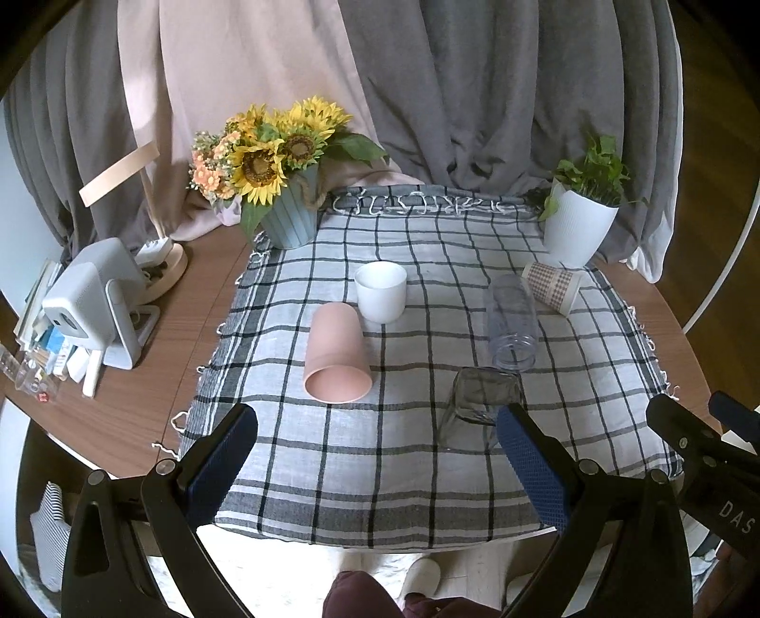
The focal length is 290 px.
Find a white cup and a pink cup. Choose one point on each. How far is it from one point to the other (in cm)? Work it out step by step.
White cup: at (370, 280), depth ≈ 40.1 cm
Pink cup: at (349, 376), depth ≈ 32.4 cm
Gap across the image ≈ 12.1 cm
Depth gap = 40.1 - 32.4 = 7.7 cm
Total distance = √(gap across the image² + depth gap²) = √(12.1² + 7.7²) = 14.3 cm
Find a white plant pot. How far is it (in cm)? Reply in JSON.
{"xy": [576, 230], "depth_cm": 42.4}
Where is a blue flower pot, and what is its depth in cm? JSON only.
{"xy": [289, 224], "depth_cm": 49.1}
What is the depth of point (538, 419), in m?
0.303
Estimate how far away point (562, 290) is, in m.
0.371
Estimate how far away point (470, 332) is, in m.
0.394
